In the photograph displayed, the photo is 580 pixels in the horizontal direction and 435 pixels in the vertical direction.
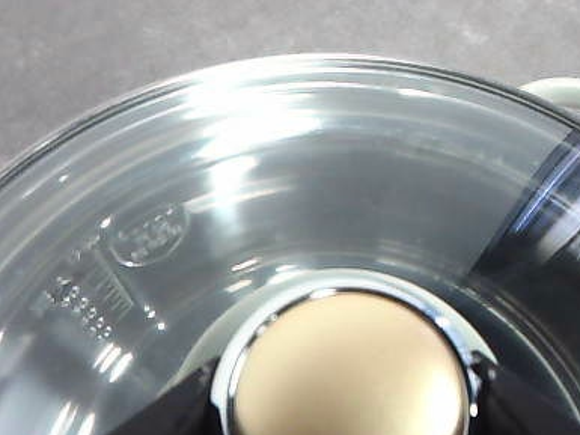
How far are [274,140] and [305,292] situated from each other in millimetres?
78

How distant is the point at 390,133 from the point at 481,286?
0.05 metres

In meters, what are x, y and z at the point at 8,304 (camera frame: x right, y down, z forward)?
(-0.068, 0.021, 0.174)

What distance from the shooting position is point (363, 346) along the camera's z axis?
0.357ft

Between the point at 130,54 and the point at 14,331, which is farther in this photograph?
the point at 130,54

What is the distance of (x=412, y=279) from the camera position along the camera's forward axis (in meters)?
0.19

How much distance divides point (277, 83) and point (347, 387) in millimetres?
98

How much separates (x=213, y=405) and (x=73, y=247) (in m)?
0.08

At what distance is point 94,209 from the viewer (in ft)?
0.59

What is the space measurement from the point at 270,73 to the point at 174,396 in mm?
97

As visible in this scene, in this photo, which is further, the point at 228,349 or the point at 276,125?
the point at 276,125

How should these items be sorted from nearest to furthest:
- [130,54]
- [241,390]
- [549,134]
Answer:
[241,390] → [549,134] → [130,54]

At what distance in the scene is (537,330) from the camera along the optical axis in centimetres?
17.7

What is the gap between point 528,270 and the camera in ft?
0.58

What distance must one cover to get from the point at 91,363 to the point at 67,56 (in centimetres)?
26.5

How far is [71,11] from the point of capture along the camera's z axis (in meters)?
0.42

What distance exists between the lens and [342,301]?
11.2 centimetres

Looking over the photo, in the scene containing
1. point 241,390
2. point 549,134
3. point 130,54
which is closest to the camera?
point 241,390

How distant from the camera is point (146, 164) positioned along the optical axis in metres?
0.18

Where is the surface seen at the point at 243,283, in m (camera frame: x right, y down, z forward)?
(-0.013, 0.019, 0.192)

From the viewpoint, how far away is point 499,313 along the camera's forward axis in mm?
181

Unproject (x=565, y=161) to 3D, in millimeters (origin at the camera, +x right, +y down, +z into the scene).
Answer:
(71, -14, 172)

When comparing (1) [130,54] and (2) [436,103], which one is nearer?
(2) [436,103]
